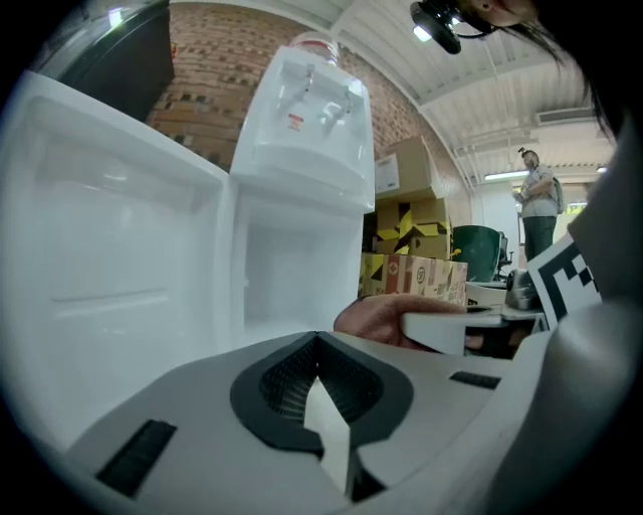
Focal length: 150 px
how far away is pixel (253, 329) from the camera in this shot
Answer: I'd estimate 385mm.
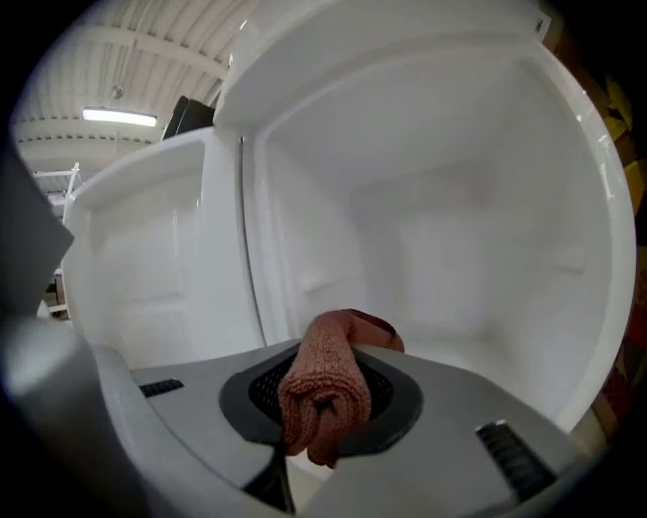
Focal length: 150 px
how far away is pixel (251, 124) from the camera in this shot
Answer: I'd estimate 104mm.
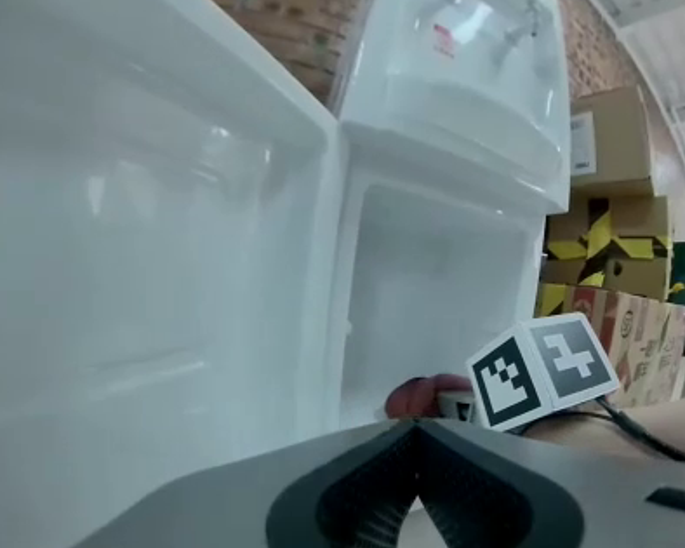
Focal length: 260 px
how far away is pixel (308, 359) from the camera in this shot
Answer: I'd estimate 199mm.
